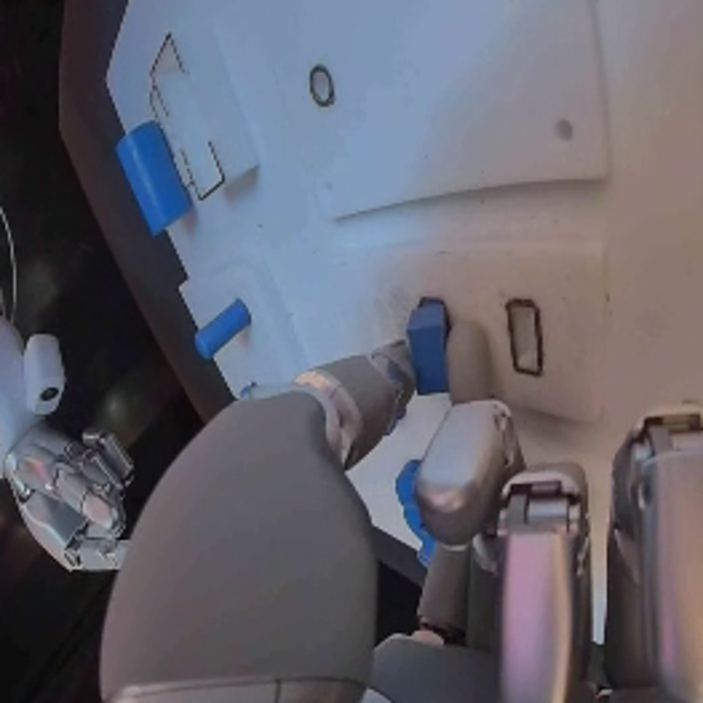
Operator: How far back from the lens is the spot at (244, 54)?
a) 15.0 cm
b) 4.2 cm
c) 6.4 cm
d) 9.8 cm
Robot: a)
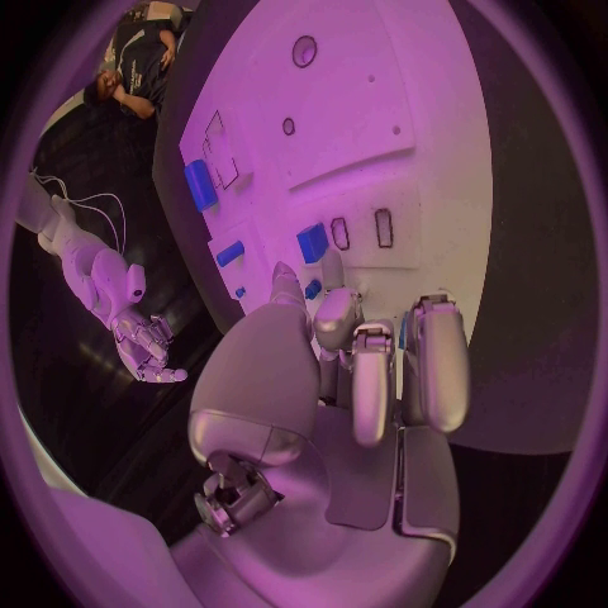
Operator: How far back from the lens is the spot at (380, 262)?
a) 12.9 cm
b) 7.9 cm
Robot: a)
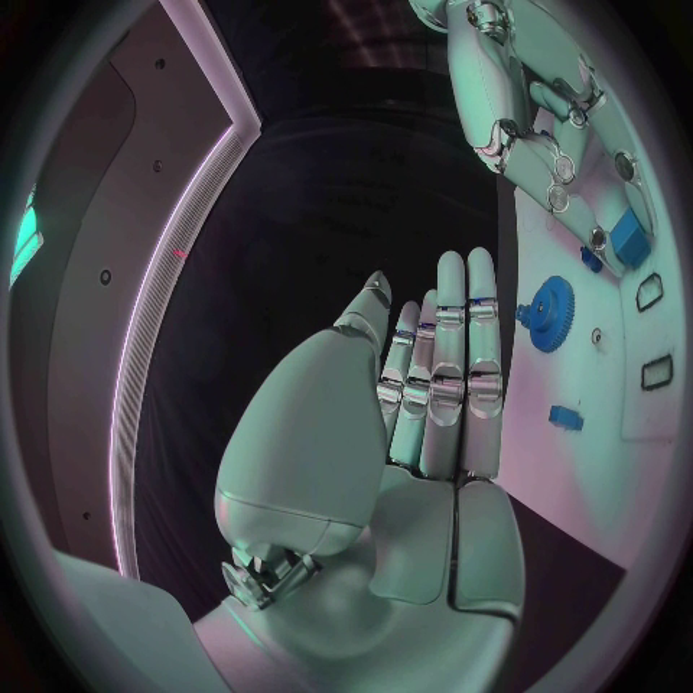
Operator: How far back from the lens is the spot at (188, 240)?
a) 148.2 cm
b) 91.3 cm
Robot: b)
